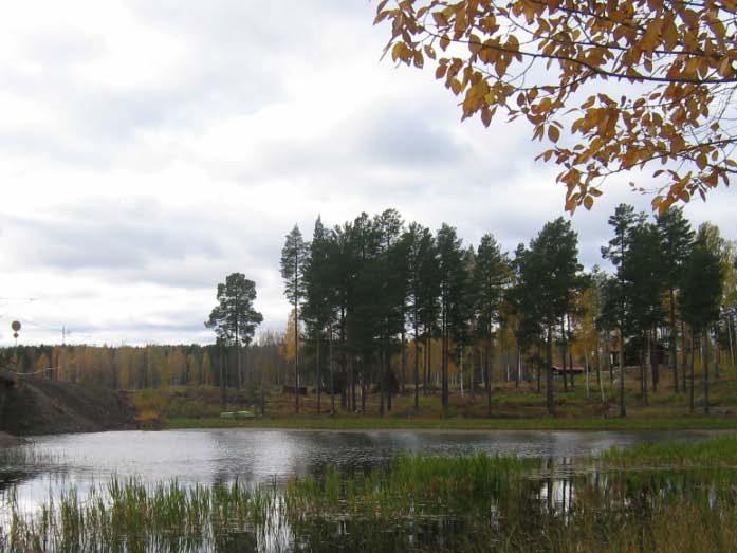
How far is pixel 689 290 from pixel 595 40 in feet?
196

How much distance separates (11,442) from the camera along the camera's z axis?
4111cm

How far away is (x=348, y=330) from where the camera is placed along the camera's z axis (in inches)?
2750

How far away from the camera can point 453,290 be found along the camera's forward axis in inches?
2741

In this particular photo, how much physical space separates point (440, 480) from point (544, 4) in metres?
14.0

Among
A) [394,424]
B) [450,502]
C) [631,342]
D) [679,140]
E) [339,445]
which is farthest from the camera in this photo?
[631,342]

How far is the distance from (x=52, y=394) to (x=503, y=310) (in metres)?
42.5

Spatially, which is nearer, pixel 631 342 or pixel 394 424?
pixel 394 424

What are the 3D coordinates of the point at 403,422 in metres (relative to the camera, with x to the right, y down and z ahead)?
(2.68, 11.46, 58.52)

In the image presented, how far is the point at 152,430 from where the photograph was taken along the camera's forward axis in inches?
2398

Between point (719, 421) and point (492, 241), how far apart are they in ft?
85.5

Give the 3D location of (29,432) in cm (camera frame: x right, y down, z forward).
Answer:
(-2607, 1204, 5485)

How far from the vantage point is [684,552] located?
9621 millimetres

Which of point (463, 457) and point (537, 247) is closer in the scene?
point (463, 457)

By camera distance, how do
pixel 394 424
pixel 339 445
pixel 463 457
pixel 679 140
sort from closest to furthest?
pixel 679 140 < pixel 463 457 < pixel 339 445 < pixel 394 424

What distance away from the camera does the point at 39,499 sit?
59.2 ft

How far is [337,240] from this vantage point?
7376 cm

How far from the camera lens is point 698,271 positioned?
199ft

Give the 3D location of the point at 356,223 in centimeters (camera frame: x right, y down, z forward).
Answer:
(-124, -537, 7530)

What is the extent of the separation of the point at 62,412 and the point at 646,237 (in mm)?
51445

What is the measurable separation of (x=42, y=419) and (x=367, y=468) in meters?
40.5

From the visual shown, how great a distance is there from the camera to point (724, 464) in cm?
2271

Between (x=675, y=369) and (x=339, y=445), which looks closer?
(x=339, y=445)
